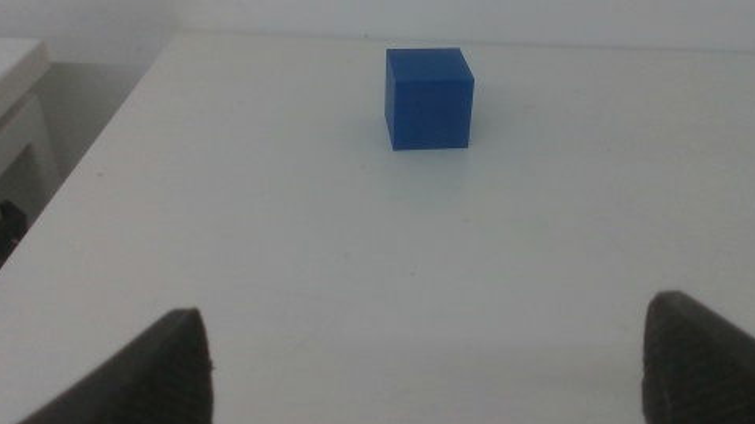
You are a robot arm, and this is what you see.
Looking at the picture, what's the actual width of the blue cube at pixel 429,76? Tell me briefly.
It measures about 5.4 centimetres.
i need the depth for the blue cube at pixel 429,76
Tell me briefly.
Somewhere near 44.7 centimetres.
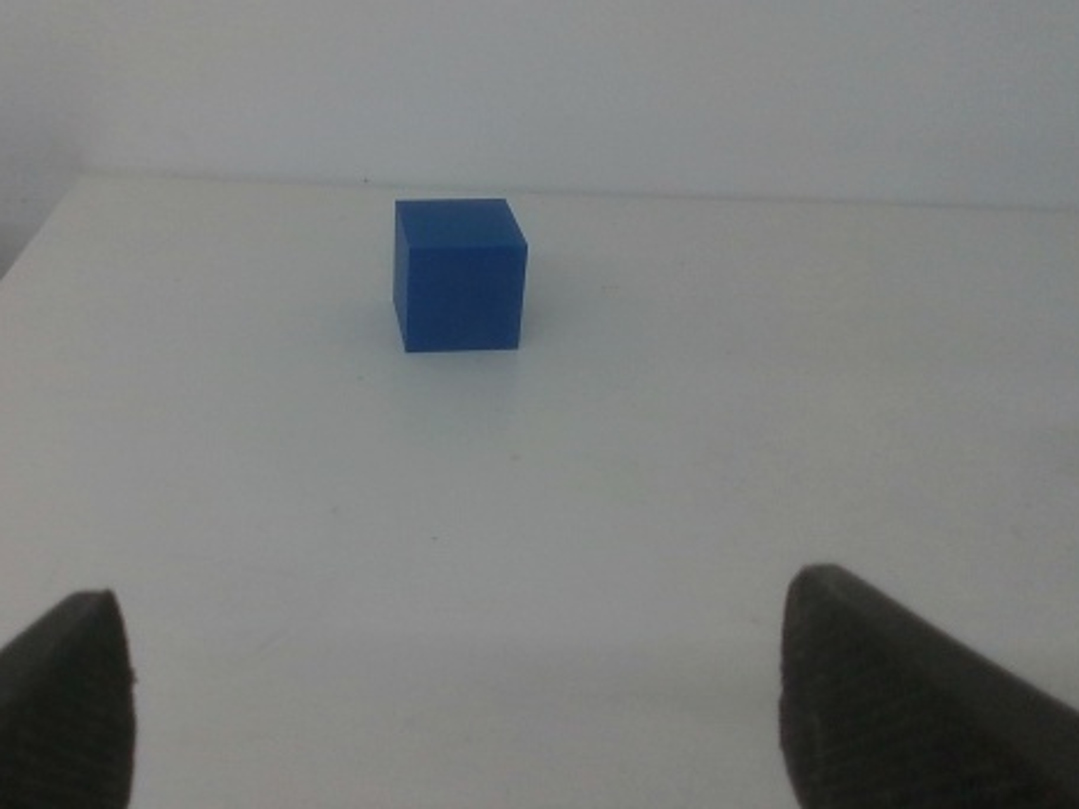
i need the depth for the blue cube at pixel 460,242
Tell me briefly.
Somewhere near 44.5 centimetres.
